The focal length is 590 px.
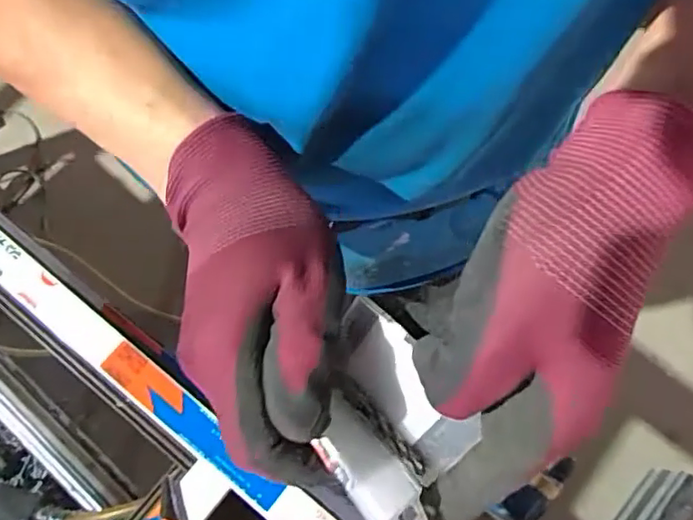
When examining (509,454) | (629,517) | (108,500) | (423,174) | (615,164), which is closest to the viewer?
(615,164)

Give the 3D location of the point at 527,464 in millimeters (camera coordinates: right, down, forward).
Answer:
(70, 80, 226)

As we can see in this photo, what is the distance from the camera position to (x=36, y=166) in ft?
4.925

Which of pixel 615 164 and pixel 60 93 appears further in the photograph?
pixel 60 93

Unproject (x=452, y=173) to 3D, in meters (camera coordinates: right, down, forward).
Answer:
(0.061, -0.050, 0.349)

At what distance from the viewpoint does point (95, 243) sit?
152.1 cm

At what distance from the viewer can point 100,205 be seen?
5.090 feet

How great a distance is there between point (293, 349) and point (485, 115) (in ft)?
0.516

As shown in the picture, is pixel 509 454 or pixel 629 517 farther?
pixel 629 517

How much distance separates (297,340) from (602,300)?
11.3 centimetres

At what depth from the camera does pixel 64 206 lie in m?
1.504

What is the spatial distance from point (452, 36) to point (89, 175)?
149.1 centimetres

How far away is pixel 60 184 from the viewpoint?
4.949 ft

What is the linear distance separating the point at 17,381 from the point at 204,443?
40.7 centimetres

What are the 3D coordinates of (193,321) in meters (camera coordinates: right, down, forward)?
(-0.066, 0.027, 0.250)

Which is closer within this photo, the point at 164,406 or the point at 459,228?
the point at 164,406

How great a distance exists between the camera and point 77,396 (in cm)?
131.4

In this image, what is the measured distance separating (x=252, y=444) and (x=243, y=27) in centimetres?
17.8

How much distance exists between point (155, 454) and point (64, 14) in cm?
119.9

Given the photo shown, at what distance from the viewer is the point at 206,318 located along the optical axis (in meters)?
0.247

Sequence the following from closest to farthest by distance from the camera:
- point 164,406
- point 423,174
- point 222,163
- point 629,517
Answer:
point 222,163 → point 423,174 → point 164,406 → point 629,517

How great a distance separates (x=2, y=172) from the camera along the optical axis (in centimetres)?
146.0

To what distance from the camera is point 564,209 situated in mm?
205
